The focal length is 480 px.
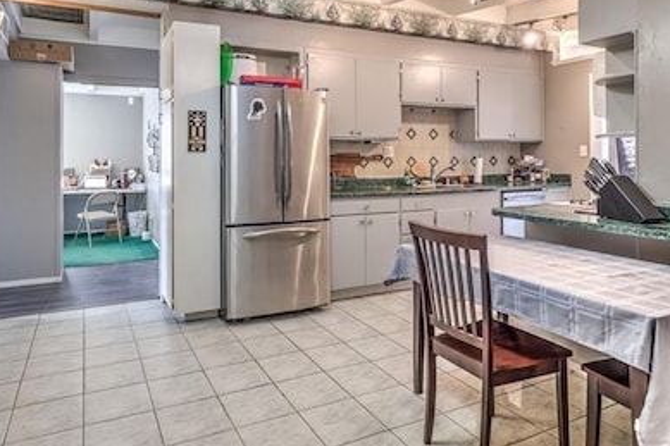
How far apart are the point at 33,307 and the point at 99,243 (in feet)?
10.5

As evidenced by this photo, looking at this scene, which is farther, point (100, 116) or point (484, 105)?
point (100, 116)

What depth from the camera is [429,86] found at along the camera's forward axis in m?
4.99

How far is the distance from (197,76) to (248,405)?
2330 millimetres

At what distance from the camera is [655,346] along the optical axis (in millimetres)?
1495

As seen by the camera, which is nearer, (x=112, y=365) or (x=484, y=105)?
(x=112, y=365)

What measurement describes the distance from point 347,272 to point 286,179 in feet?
3.55

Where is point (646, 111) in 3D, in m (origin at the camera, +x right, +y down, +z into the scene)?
(1.66, -0.61, 2.66)

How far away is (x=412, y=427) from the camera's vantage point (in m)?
2.36

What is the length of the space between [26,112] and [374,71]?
11.4 feet

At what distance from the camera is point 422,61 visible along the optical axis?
4.93 metres

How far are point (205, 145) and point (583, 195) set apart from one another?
14.4ft

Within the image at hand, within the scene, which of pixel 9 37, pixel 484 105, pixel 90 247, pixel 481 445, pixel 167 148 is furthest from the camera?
pixel 90 247

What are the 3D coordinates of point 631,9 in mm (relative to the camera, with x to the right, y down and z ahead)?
(1638, -1200, 2703)

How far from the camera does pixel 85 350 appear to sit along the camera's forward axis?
10.3 ft

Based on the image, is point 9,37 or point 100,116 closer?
point 9,37

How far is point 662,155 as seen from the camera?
103 inches

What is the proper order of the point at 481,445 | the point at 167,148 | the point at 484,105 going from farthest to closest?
the point at 484,105 > the point at 167,148 > the point at 481,445

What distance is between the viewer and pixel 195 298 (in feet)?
12.0

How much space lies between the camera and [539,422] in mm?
2461

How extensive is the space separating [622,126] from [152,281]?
432cm

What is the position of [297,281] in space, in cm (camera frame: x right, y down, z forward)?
(-32, 45, 385)

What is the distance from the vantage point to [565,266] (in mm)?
2148
